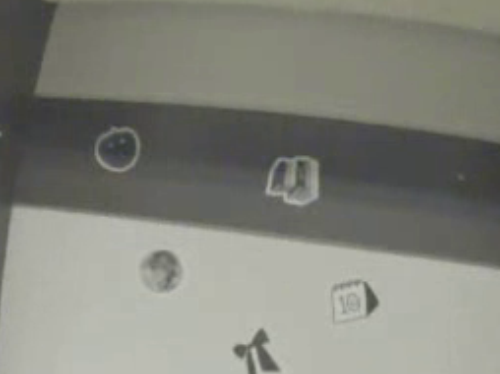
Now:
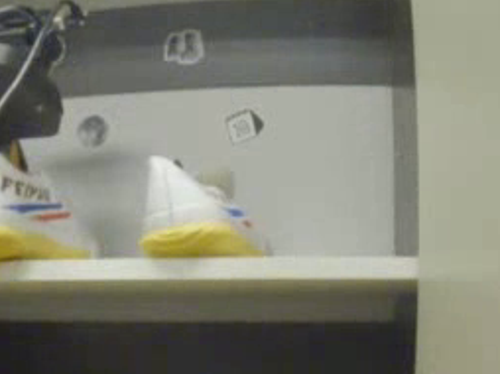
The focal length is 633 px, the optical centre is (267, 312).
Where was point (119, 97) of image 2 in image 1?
[200, 231]
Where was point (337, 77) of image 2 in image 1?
[479, 254]
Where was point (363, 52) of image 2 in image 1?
out of view
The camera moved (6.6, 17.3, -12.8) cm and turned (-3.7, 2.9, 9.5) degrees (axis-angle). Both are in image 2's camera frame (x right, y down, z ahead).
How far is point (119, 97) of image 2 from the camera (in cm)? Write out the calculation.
Same point in image 1: (200, 231)
Lens distortion: too large to triangulate
Depth by eye: about 66.8 cm
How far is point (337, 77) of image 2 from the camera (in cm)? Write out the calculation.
Same point in image 1: (479, 254)
Lens distortion: too large to triangulate
Depth by eye: about 64.5 cm
